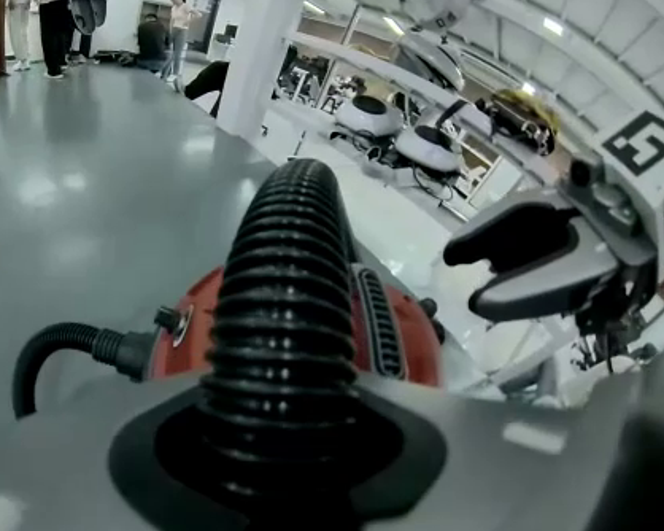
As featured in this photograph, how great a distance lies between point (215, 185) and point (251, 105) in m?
0.735

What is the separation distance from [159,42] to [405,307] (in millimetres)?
4010

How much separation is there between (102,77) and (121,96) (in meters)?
0.880

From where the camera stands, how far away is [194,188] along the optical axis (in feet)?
2.872

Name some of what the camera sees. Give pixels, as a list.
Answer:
- hose (286, 301)

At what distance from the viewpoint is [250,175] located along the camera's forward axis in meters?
1.143

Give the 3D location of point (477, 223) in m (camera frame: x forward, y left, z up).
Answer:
(0.195, -0.123, 0.033)

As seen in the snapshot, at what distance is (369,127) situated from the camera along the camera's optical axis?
1.061 meters

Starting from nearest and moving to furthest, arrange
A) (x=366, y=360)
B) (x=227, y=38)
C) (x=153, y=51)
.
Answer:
(x=366, y=360) → (x=153, y=51) → (x=227, y=38)

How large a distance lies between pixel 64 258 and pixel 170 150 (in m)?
0.829

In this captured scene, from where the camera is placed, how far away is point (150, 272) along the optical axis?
0.561 m

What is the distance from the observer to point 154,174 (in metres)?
0.812

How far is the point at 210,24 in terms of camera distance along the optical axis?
4.093m

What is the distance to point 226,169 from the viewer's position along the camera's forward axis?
108.5 cm

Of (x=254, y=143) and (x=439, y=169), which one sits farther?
(x=254, y=143)

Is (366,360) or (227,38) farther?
(227,38)

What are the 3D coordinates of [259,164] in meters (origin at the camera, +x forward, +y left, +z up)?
(1.273, 0.402, 0.591)

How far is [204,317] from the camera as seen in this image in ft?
0.604
